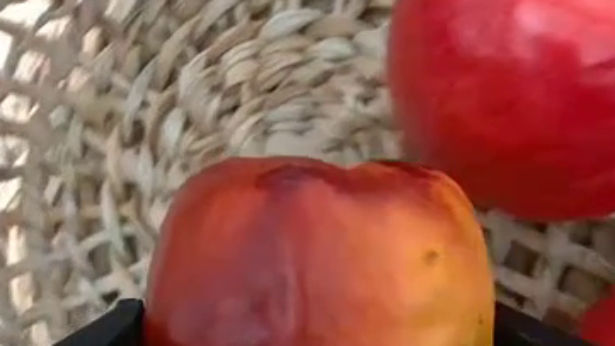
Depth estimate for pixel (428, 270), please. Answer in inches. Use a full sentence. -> In this image, the depth of pixel (428, 270) is roughly 3.2 in.
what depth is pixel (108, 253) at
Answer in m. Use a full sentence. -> The range from the camera to pixel (108, 253) is 0.209 m.
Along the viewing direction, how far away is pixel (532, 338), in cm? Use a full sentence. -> In this image, the depth of pixel (532, 338) is roughly 8.9 cm.
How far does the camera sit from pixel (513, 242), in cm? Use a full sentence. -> Pixel (513, 242) sits 16.9 cm from the camera.
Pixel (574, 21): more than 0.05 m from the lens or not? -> Yes
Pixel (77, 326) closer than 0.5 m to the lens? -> Yes
